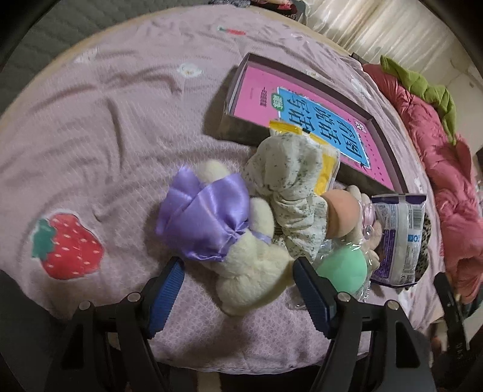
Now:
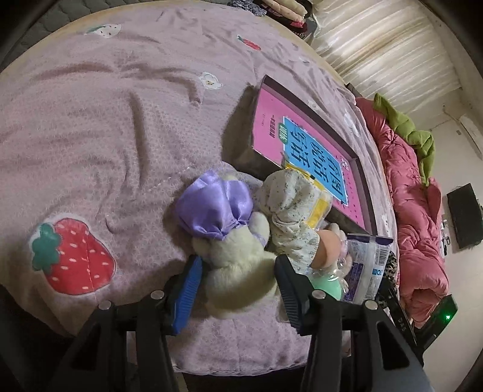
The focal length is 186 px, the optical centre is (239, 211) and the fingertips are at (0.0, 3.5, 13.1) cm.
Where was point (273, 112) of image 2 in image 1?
[264, 84]
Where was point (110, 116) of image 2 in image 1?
[93, 122]
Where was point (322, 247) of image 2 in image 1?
[332, 210]
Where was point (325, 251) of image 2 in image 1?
[334, 212]
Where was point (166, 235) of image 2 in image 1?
[141, 215]
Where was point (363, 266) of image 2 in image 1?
[396, 232]
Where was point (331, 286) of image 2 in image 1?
[352, 256]
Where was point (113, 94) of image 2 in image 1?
[94, 104]
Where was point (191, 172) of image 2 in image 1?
[166, 150]
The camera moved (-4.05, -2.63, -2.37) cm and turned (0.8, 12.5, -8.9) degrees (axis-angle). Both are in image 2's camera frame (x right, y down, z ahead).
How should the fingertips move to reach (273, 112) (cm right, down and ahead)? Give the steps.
Same point in image 1: (264, 84)
Lens distortion: too large to triangulate
Depth by eye ≈ 27.6 cm
Right of the camera ≈ 5.7 cm
Down from the camera ≈ -16.6 cm
Offset = (right, down, depth) - fingertips = (5.7, -16.6, 27.6) - (0.0, 3.5, 13.1) = (5.7, -20.1, 14.5) cm
Between the fingers? no
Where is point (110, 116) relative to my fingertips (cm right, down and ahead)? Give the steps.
Same point in image 1: (93, 122)
Lens distortion: too large to triangulate
Depth by eye ≈ 11.7 cm
Right of the camera ≈ -11.2 cm
Down from the camera ≈ -8.3 cm
Offset = (right, down, depth) - fingertips = (-11.2, -8.3, 11.7) - (0.0, 3.5, 13.1) = (-11.2, -11.8, -1.4) cm
Between the fingers? no
